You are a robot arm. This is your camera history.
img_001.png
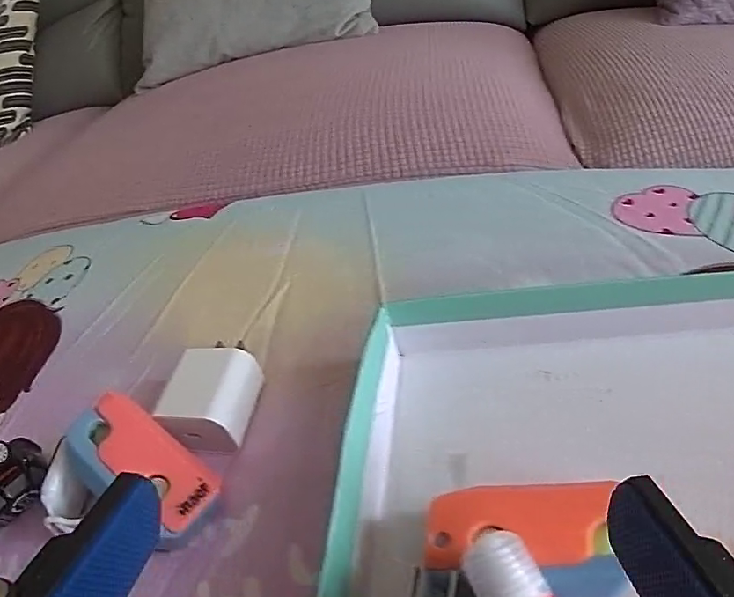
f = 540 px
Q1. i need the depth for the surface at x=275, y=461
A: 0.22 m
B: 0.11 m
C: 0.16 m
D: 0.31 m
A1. A

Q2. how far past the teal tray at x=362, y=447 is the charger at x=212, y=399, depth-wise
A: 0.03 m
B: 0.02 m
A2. A

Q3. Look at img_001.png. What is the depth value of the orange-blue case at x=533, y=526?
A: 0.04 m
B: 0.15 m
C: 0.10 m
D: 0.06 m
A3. B

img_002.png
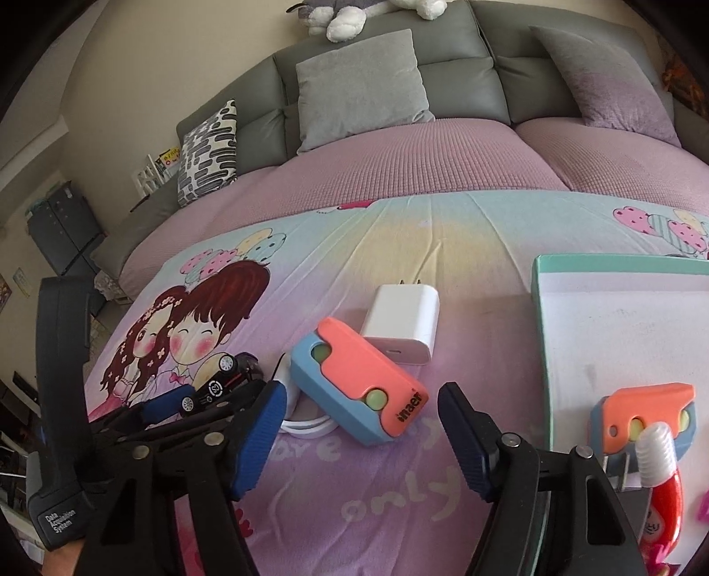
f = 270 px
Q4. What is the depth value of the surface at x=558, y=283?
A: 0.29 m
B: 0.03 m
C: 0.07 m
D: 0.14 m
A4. D

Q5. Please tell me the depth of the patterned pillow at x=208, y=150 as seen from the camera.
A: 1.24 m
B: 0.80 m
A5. B

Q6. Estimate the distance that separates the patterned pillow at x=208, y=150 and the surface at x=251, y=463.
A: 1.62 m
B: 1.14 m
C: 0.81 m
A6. B

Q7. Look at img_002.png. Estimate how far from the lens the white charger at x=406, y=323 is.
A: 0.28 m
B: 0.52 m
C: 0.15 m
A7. C

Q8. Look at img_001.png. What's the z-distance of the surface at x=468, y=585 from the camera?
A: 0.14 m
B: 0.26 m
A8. A

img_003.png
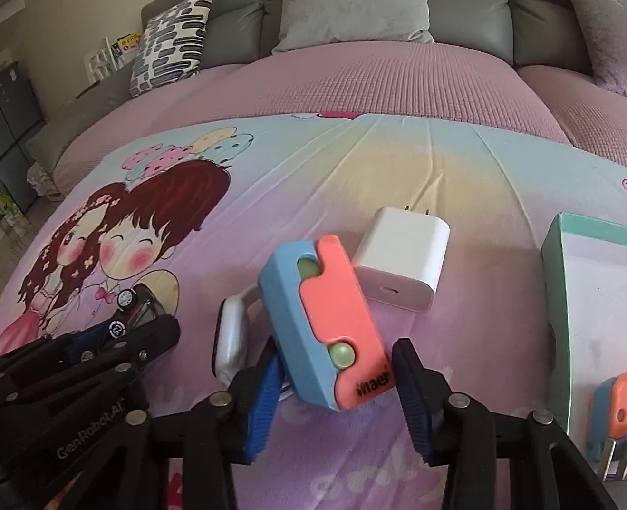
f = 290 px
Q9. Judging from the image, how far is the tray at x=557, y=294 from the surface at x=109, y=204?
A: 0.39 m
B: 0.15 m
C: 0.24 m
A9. A

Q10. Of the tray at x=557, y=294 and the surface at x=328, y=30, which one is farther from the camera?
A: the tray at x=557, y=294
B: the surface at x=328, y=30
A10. B

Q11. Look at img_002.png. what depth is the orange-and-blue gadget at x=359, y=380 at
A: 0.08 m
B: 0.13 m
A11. B

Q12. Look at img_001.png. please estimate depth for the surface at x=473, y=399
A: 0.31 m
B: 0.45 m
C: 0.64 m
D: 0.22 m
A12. D

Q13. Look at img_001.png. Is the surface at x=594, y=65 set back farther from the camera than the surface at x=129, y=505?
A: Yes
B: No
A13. A

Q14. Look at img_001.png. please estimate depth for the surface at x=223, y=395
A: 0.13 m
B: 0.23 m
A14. B

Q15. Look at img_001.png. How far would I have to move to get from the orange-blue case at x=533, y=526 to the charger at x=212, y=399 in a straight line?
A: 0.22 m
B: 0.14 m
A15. B

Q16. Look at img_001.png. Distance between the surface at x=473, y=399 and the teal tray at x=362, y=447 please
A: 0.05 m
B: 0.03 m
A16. A

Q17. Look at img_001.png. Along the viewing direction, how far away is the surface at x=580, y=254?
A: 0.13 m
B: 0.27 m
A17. B

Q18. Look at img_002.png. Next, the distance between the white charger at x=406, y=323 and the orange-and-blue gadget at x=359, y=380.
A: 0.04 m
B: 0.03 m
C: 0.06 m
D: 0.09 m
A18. A

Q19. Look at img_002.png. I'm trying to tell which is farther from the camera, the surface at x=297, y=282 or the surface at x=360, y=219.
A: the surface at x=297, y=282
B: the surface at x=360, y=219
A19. B

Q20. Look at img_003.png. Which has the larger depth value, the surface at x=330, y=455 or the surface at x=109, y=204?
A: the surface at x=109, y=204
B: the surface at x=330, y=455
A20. A

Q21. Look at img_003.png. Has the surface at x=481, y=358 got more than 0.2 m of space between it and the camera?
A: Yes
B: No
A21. B

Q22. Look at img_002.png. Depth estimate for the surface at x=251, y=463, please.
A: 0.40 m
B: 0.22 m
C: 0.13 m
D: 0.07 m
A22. D

